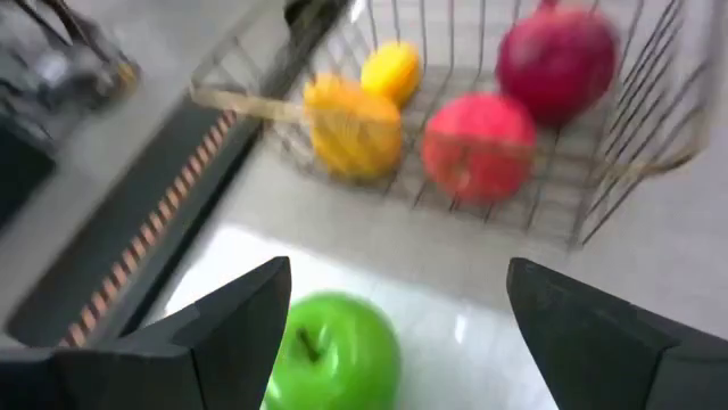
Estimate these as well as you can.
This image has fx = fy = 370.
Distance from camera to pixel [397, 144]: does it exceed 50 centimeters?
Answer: no
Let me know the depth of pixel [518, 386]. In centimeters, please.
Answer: About 20.6 centimeters from the camera.
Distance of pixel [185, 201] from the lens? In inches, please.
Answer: That's 13.9 inches.
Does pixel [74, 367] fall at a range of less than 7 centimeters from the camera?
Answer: yes
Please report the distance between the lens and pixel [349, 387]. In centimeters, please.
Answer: 16.9 centimeters or so.
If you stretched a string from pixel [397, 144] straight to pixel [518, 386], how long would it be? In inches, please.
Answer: Roughly 7.3 inches in a straight line.
